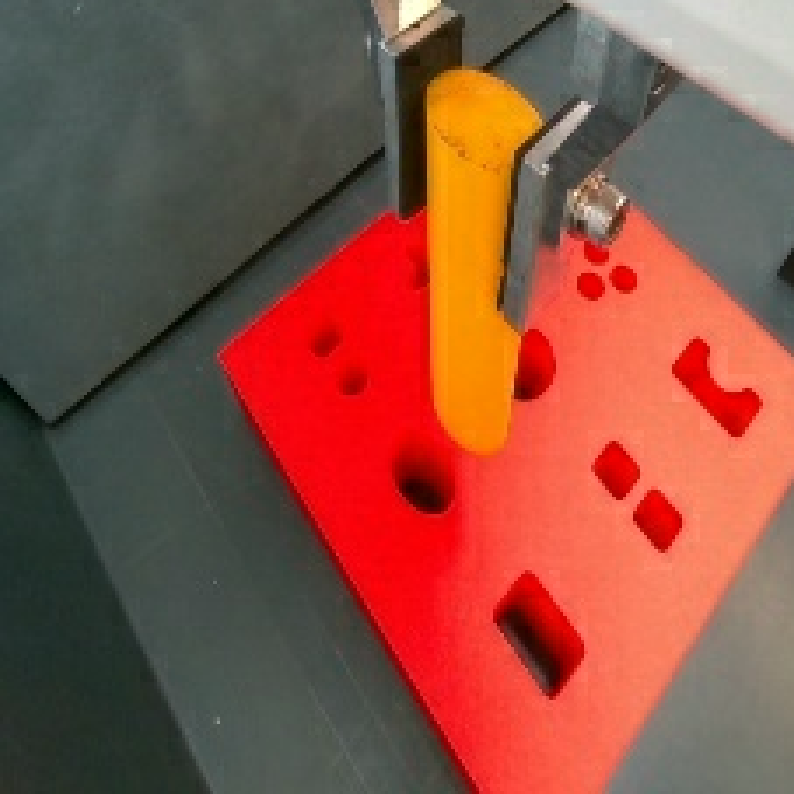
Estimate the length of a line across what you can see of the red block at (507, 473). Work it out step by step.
Actual size ≈ 22.9 cm
Edges: (367, 614), (704, 278)
Size in the image = √((704 − 367)² + (614 − 278)²) = 476 px
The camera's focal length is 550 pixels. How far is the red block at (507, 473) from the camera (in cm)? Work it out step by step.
Depth = focal length × actual size / size in the image = 550 × 22.9 / 476 = 26.5 cm
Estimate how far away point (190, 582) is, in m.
0.29
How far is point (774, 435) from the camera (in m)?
0.27
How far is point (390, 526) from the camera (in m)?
0.25
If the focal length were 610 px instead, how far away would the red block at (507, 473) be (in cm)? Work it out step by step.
Depth = focal length × actual size / size in the image = 610 × 22.9 / 476 = 29.3 cm
